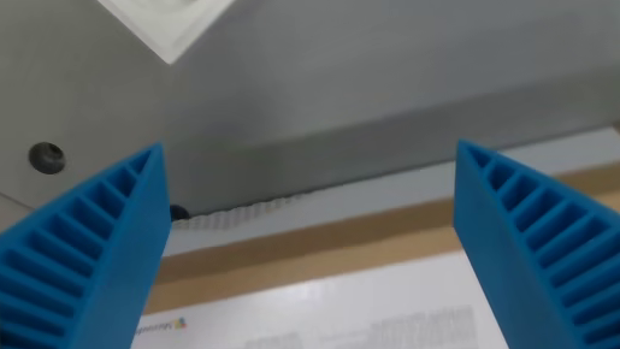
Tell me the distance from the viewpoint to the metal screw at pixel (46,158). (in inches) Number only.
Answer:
14.6
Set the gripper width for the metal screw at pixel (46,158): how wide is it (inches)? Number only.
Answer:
0.7
